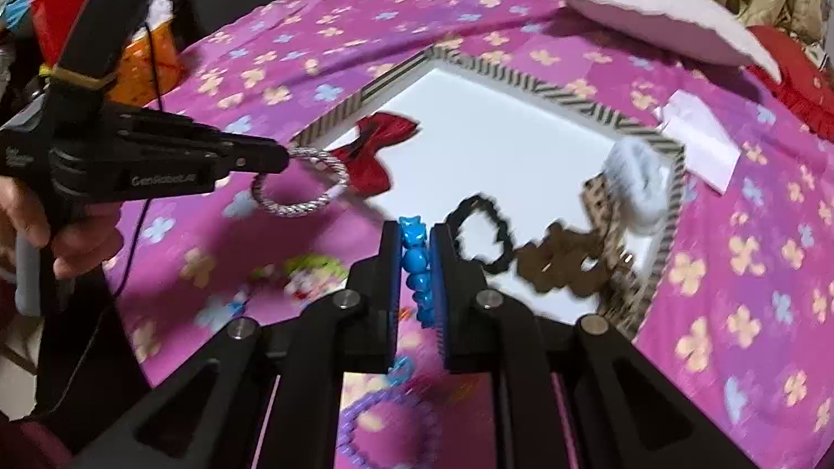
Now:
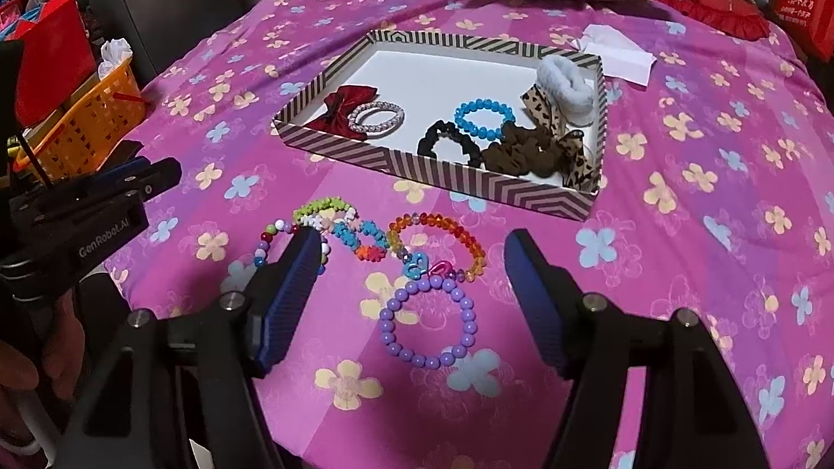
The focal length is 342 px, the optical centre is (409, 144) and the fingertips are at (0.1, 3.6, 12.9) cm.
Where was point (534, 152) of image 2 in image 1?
[576, 268]
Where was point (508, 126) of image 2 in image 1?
[556, 228]
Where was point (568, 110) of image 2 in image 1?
[633, 216]
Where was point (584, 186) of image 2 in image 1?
[620, 318]
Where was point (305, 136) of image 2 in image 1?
[319, 171]
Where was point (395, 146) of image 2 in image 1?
[420, 210]
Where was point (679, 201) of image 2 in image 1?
[712, 358]
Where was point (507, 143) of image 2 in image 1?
[547, 249]
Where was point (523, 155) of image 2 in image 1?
[563, 269]
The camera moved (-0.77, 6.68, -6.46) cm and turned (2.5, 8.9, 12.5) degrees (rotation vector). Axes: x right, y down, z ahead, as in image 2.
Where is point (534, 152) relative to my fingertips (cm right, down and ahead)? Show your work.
Same point in image 1: (576, 268)
Lens distortion: too large to triangulate
Estimated depth ≈ 28.1 cm
Right of the camera ≈ 10.8 cm
Down from the camera ≈ 0.7 cm
Offset = (right, down, depth) − fingertips = (10.8, 0.7, 28.1) − (0.1, 3.6, 12.9) = (10.7, -2.9, 15.2) cm
Between the fingers? no
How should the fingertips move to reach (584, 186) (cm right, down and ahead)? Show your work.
Same point in image 1: (620, 318)
Lens distortion: too large to triangulate
Estimated depth ≈ 24.8 cm
Right of the camera ≈ 14.1 cm
Down from the camera ≈ 3.4 cm
Offset = (right, down, depth) − fingertips = (14.1, 3.4, 24.8) − (0.1, 3.6, 12.9) = (14.0, -0.2, 11.9) cm
Between the fingers? no
